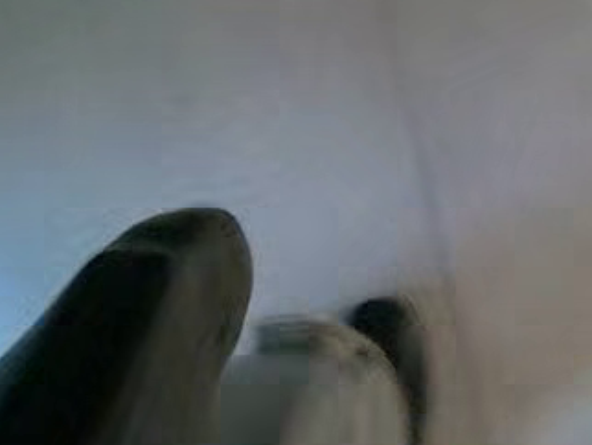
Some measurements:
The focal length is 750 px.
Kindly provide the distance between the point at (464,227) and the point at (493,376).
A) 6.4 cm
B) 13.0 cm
B)
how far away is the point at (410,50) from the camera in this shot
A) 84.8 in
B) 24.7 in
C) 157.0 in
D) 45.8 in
B)
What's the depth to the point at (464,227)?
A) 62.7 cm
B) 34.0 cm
A)
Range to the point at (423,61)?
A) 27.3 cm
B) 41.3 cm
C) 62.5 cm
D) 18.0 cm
C)
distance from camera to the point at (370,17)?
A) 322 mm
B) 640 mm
B)
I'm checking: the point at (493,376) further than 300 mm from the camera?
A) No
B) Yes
B)
